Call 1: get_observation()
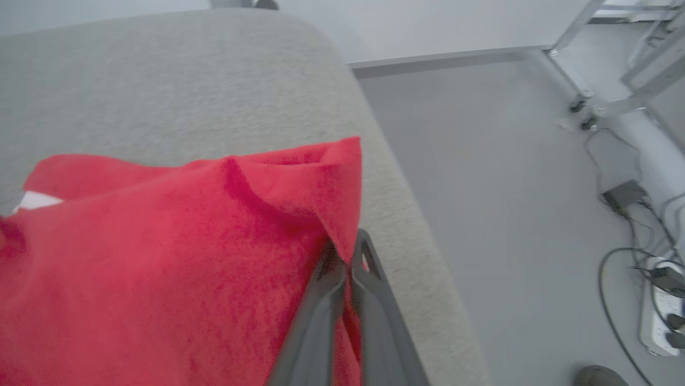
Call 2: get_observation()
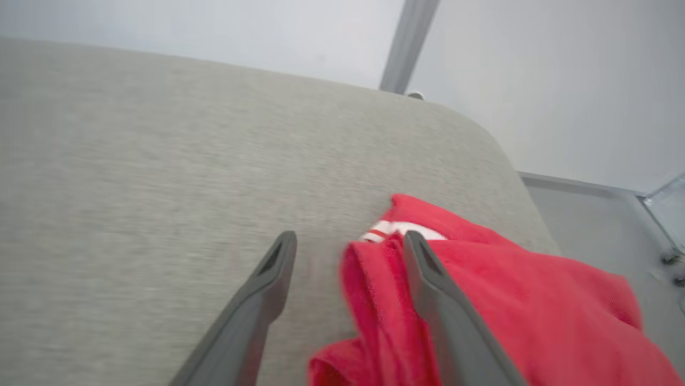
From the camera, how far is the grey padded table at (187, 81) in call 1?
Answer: About 23.9 centimeters.
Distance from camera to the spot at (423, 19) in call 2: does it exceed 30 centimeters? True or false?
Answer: true
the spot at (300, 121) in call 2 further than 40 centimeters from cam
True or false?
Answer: false
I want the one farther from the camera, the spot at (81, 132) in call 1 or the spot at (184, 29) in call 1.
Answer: It's the spot at (184, 29) in call 1.
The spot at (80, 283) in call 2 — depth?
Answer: Roughly 12.9 centimeters.
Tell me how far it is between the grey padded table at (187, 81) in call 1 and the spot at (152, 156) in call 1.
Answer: About 8.8 centimeters, straight-line.
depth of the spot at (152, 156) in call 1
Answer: 19.6 centimeters.
